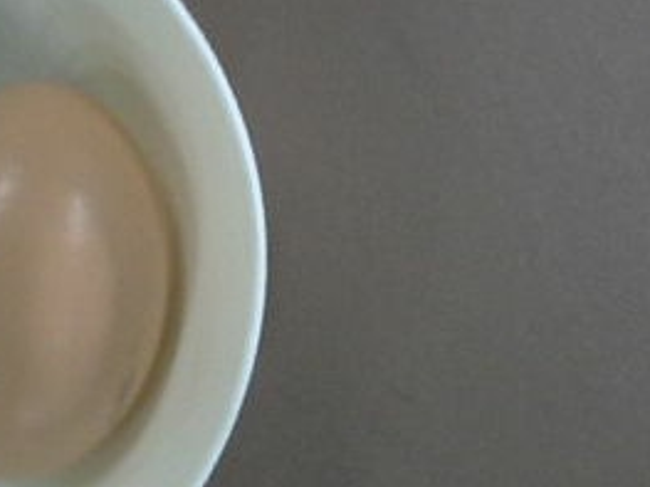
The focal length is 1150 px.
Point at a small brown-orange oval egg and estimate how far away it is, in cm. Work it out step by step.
Position in the image: (53, 379)
Endpoints: (11, 476), (45, 82)
Apparent size = √((45 - 11)² + (476 - 82)²) = 395 px
True size ≈ 6.0 cm
Depth = focal length · true size / apparent size = 1150 · 6.0 / 395 = 17.5 cm
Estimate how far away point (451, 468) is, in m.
0.22
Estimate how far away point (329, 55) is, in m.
0.21
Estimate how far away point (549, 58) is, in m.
0.22
